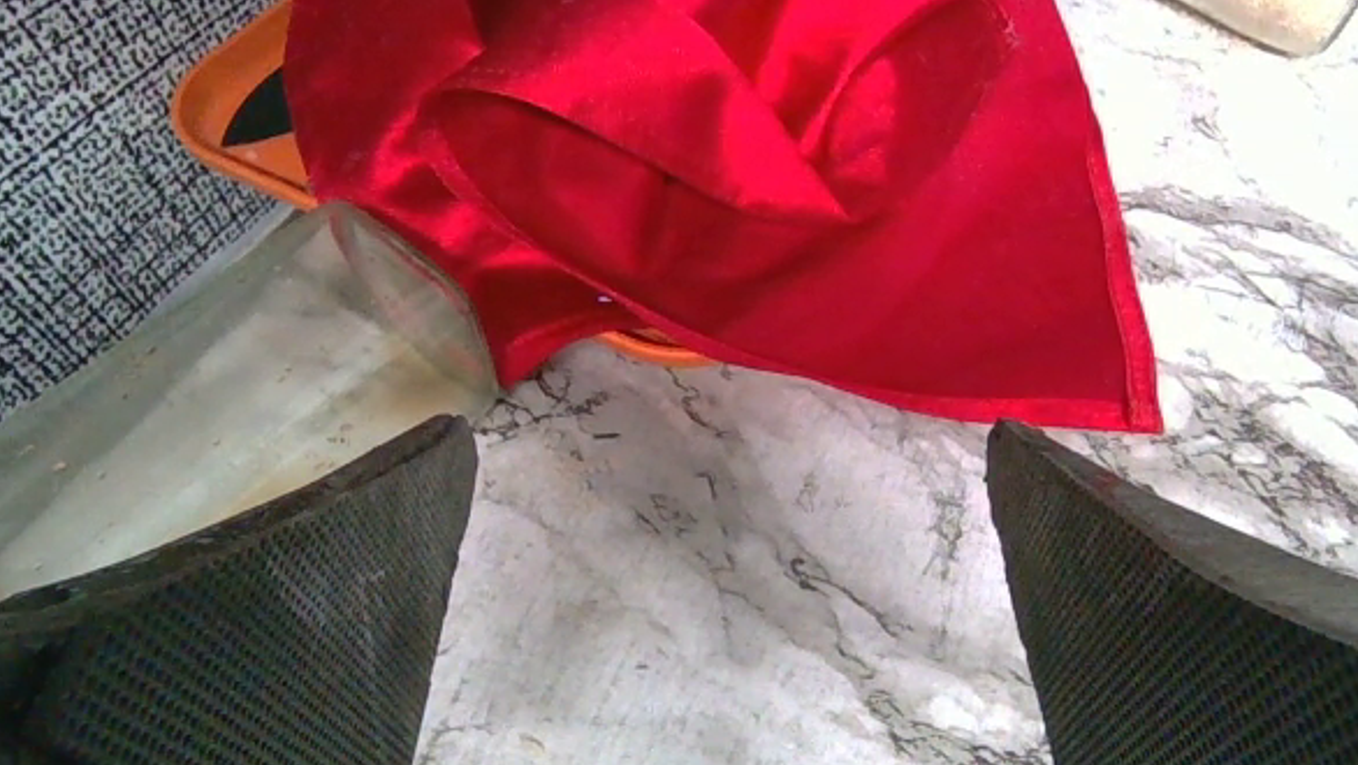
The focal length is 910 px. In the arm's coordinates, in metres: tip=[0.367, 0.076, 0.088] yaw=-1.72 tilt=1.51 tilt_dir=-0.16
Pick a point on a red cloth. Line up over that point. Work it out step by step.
Red cloth: at (738, 70)
Where the gripper would land: (690, 613)
Error right in the picture: about 0.008 m
Error up in the picture: about 0.116 m
Picture right, in the arm's axes = (cos(yaw), sin(yaw)) = (cos(-1.72), sin(-1.72)) = (-0.149, -0.989)
Picture up, in the arm's axes = (-sin(yaw), cos(yaw)) = (0.989, -0.149)
Move = error right * picture right + error up * picture up = 0.008 * (-0.149, -0.989) + 0.116 * (0.989, -0.149) = (0.114, -0.025) m
Goal = tip + move = (0.367, 0.076) + (0.114, -0.025) = (0.481, 0.051) m
Length of the move = sqrt(0.114^2 + (-0.025)^2) = 0.117 m
Lined up before moving (within 0.02 m)? 0.117 >= 0.02, so no
